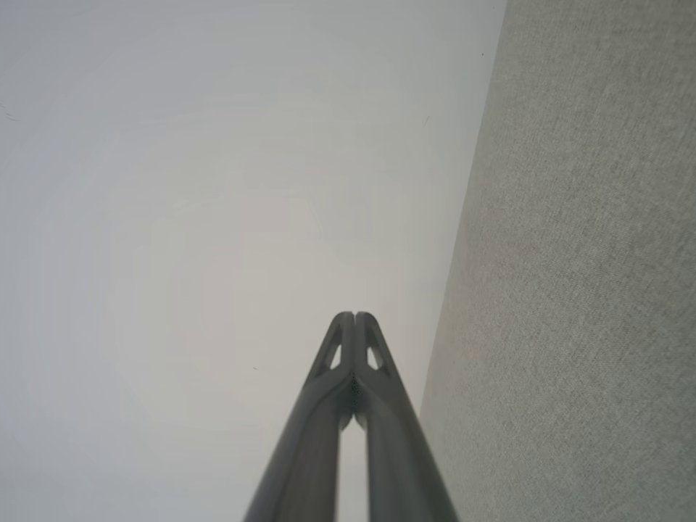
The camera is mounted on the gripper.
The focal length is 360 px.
more distant of the spot at (595, 294) / the spot at (643, 284) - The spot at (595, 294).
nearest pick (the spot at (666, 28), the spot at (625, 40)) - The spot at (666, 28).
the spot at (666, 28) ↔ the spot at (625, 40) distance - 2.2 cm.
the spot at (605, 257) observed depth - 16.5 cm.
the spot at (624, 146) → the spot at (595, 294) length - 7.0 cm.
the spot at (624, 146) camera range - 15.2 cm.
the spot at (620, 491) z distance from camera - 16.0 cm.
the spot at (605, 257) ↔ the spot at (620, 491) distance - 11.0 cm.
